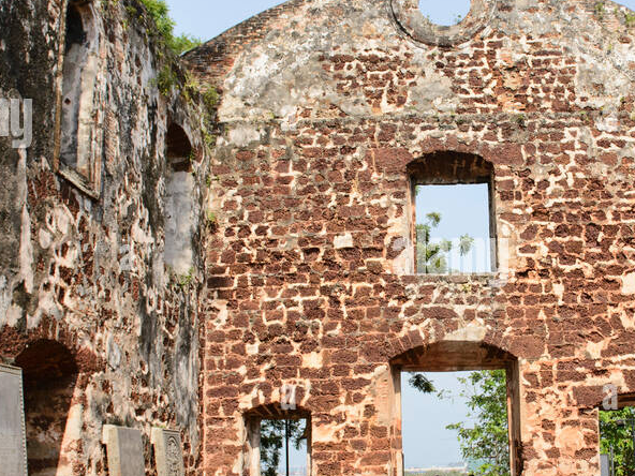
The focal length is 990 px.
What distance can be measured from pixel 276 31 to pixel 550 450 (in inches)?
267

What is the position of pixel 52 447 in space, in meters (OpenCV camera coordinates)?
(-2.20, 1.77, 8.57)

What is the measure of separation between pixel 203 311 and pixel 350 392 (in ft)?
7.18

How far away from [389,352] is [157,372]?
123 inches

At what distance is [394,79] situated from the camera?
13.6 metres

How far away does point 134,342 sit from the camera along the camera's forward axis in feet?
33.8

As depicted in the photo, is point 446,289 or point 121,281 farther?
point 446,289

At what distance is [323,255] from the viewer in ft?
43.0

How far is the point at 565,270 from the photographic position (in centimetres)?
1261

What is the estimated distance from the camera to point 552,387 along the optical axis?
12.3 meters

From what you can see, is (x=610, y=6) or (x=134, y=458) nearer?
(x=134, y=458)

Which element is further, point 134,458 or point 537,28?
point 537,28

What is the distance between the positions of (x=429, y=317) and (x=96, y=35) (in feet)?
17.7

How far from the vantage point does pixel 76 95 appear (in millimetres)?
9504

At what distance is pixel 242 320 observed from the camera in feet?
42.9

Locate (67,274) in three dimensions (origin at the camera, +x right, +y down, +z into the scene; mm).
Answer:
(-2089, 325, 8717)

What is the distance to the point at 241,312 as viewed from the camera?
13110mm

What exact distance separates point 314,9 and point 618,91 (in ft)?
14.2

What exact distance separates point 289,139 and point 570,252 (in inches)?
159

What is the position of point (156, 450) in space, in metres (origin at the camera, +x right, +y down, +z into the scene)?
(-1.69, 2.25, 10.62)

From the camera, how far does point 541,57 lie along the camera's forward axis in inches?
527
